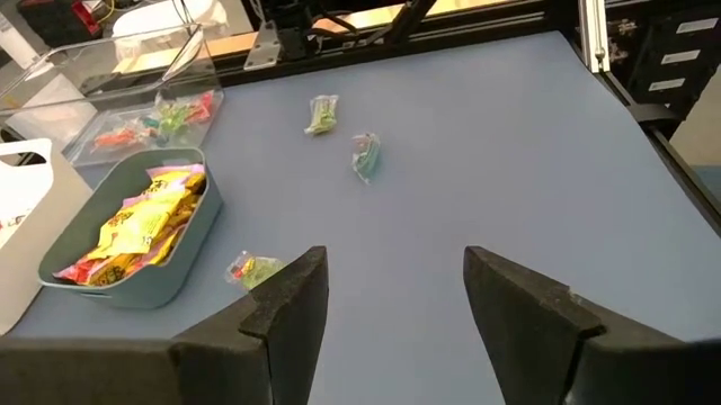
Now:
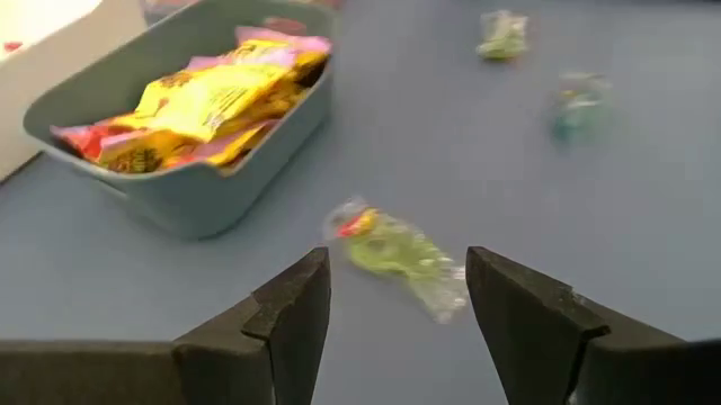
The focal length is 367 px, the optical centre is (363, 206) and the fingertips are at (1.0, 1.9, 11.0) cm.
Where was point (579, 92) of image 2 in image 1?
[366, 144]
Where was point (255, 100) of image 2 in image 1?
[168, 219]
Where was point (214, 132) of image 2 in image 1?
[149, 245]
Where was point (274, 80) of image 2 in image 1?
[176, 203]
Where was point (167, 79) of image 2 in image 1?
[112, 220]
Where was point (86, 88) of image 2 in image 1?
[65, 242]
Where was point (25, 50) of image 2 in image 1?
[21, 224]
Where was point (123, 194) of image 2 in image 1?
[108, 296]
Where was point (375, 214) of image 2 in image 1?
[254, 259]
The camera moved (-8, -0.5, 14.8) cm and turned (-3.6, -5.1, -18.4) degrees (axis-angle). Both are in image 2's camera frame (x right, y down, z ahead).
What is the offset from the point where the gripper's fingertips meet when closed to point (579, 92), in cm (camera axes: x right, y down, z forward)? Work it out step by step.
Match in image 1: (366, 144)
Lens distortion: small
Without the rotation = (366, 144) rotated by (3.6, 5.1, 18.4) degrees = (422, 129)
Shift in x = 422 - 579 = -157 px
Pixels from centre = 422 - 363 = 59 px
Depth = (focal length * move right - pixels from centre * move ahead) / shift = (367 * (-8) - 59 * 14.8) / (-157) = (-2936 - 873.2) / (-157) = -3809.2 / (-157) = 24.3 cm
Right of the camera: about 14.5 cm
Down from the camera: about -7.6 cm
Offset = (right, down, depth) - fingertips = (14.5, -7.6, 24.3) - (1.0, 1.9, 11.0) = (13.5, -9.5, 13.3) cm
Would the fingertips close on that exact spot? no
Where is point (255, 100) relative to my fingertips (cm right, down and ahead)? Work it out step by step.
Match in image 1: (168, 219)
Lens distortion: small
Without the rotation = (168, 219) rotated by (3.6, 5.1, 18.4) degrees = (216, 141)
Shift in y = 141 - 100 = 41 px
Pixels from centre = 141 - 206 = -65 px
Depth = (focal length * move down - pixels from centre * move ahead) / shift = (367 * (-0.5) - (-65) * 14.8) / 41 = (-183.5 - (-962)) / 41 = 778.5 / 41 = 19.0 cm
Right of the camera = (x - centre x) * depth / focal length = (255 - 363) * 19.0 / 367 = -5.6 cm
Down from the camera = (y - centre y) * depth / focal length = (100 - 206) * 19.0 / 367 = -5.5 cm
Offset = (right, down, depth) - fingertips = (-5.6, -5.5, 19.0) - (1.0, 1.9, 11.0) = (-6.6, -7.4, 8.0) cm
Would the fingertips close on that exact spot? no
